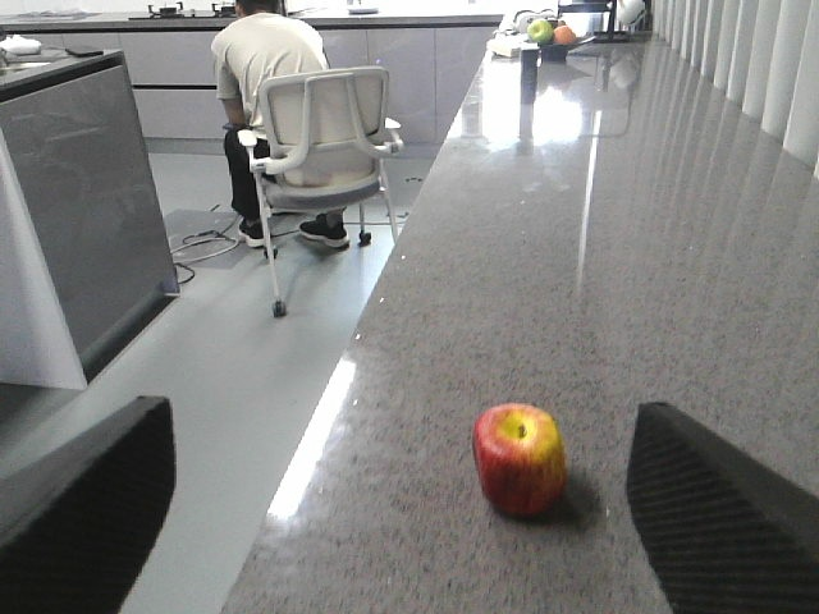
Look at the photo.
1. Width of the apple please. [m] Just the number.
0.06
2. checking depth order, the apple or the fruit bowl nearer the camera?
apple
